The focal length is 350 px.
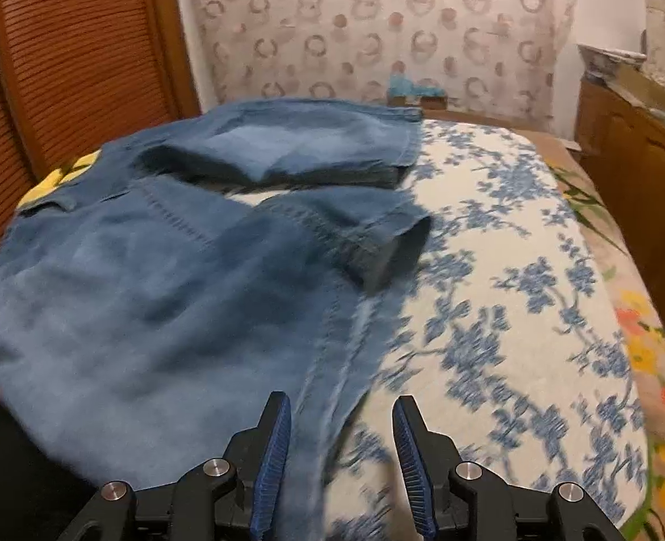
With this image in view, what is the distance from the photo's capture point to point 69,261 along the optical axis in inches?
8.15

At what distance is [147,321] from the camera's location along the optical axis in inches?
6.53

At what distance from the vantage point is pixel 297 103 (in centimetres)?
44.2

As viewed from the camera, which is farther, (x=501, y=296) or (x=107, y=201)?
(x=107, y=201)

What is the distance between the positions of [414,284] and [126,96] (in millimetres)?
1301

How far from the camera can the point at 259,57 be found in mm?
1899

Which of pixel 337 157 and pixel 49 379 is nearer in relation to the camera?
pixel 49 379

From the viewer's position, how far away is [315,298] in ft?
0.60

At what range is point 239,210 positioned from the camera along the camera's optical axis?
242 millimetres

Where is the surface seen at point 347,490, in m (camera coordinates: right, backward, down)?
(0.006, -0.119, 0.086)

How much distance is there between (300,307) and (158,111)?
1.39 metres

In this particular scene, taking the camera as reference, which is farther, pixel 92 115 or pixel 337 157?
pixel 92 115

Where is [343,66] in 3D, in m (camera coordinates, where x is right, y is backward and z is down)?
(0.062, -1.866, -1.244)

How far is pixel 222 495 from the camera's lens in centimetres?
6.4

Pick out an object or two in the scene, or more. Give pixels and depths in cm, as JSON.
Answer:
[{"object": "bed", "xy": [521, 288], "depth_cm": 19.3}]

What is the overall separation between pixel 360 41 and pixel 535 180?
6.304 ft

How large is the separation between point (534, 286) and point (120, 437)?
0.788ft

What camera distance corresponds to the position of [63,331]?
6.56 inches
